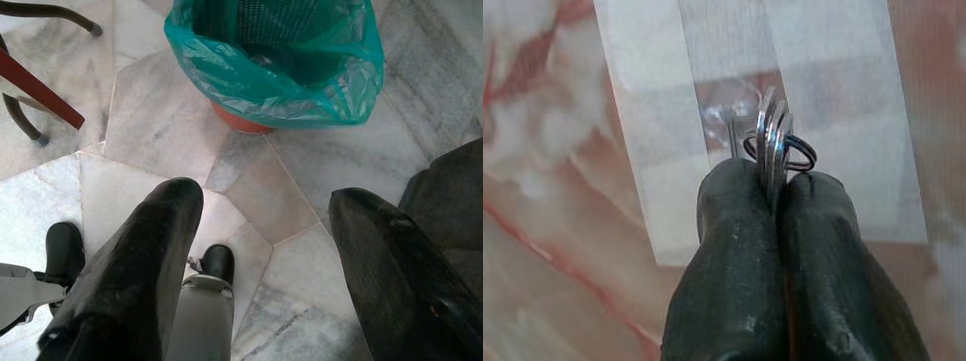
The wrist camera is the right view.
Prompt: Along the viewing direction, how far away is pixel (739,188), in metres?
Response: 0.090 metres

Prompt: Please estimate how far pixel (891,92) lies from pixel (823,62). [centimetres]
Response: 2.2 centimetres

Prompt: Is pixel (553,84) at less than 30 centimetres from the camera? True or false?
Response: True

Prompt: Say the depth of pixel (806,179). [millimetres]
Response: 105 millimetres

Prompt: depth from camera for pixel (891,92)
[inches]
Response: 4.9 inches

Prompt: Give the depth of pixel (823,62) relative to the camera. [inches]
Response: 5.2 inches

